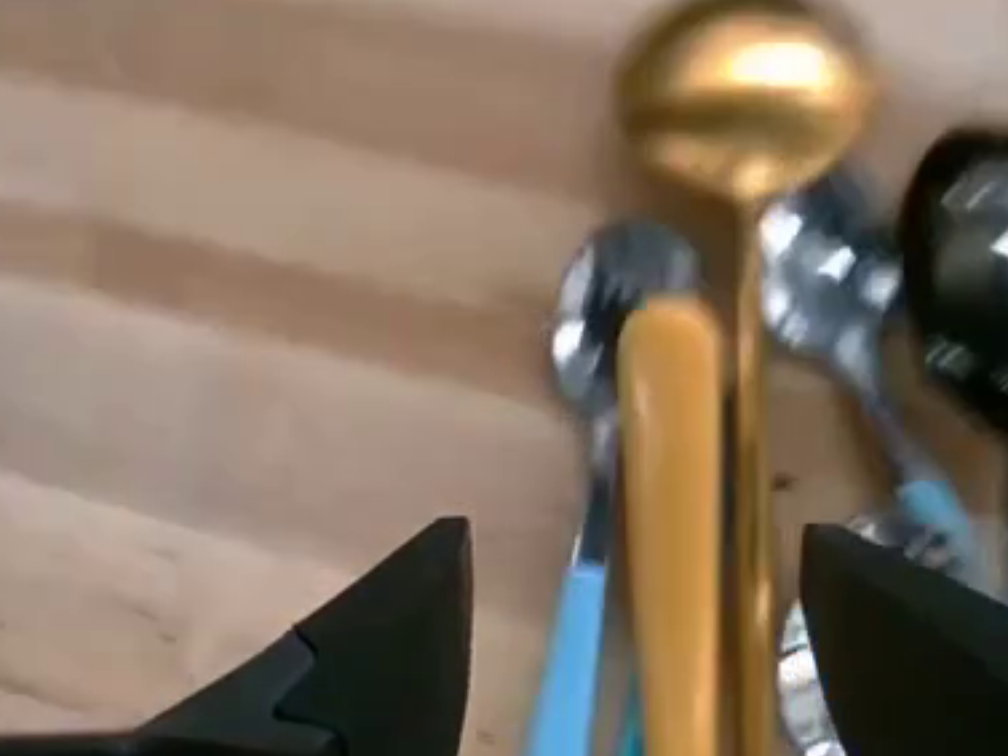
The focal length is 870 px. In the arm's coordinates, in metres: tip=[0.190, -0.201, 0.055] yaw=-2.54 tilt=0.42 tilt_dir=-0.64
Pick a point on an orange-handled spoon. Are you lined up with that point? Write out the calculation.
Orange-handled spoon: pixel (661, 460)
Going straight down, the gripper lands at: (676, 510)
Gap right in the picture ≈ -0.002 m
Gap up in the picture ≈ 0.009 m
Picture right, in the arm's axes = (cos(yaw), sin(yaw)) = (cos(-2.54), sin(-2.54)) = (-0.824, -0.566)
Picture up, in the arm's axes = (-sin(yaw), cos(yaw)) = (0.566, -0.824)
Move = gap right · picture right + gap up · picture up = -0.002 · (-0.824, -0.566) + 0.009 · (0.566, -0.824) = (0.007, -0.006) m
Goal = tip + move = (0.190, -0.201) + (0.007, -0.006) = (0.197, -0.207) m
Length of the move = √(0.007² + (-0.006)²) = 0.009 m
Lined up (within 0.02 m)? 0.009 < 0.02, so yes
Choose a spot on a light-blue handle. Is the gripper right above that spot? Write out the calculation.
Light-blue handle: pixel (568, 701)
Going straight down, the gripper lands at: (676, 510)
Gap right in the picture ≈ -0.022 m
Gap up in the picture ≈ -0.041 m
Picture right, in the arm's axes = (cos(yaw), sin(yaw)) = (cos(-2.54), sin(-2.54)) = (-0.824, -0.566)
Picture up, in the arm's axes = (-sin(yaw), cos(yaw)) = (0.566, -0.824)
Move = gap right · picture right + gap up · picture up = -0.022 · (-0.824, -0.566) + (-0.041) · (0.566, -0.824) = (-0.005, 0.046) m
Goal = tip + move = (0.190, -0.201) + (-0.005, 0.046) = (0.185, -0.155) m
Length of the move = √((-0.005)² + 0.046²) = 0.046 m
Lined up (within 0.02 m)? 0.046 ≥ 0.02, so no
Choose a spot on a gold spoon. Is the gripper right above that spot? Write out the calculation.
Gold spoon: pixel (744, 86)
Going straight down, the gripper lands at: (676, 510)
Gap right in the picture ≈ 0.014 m
Gap up in the picture ≈ 0.082 m
Picture right, in the arm's axes = (cos(yaw), sin(yaw)) = (cos(-2.54), sin(-2.54)) = (-0.824, -0.566)
Picture up, in the arm's axes = (-sin(yaw), cos(yaw)) = (0.566, -0.824)
Move = gap right · picture right + gap up · picture up = 0.014 · (-0.824, -0.566) + 0.082 · (0.566, -0.824) = (0.035, -0.075) m
Goal = tip + move = (0.190, -0.201) + (0.035, -0.075) = (0.225, -0.276) m
Length of the move = √(0.035² + (-0.075)²) = 0.083 m
Lined up (within 0.02 m)? 0.083 ≥ 0.02, so no
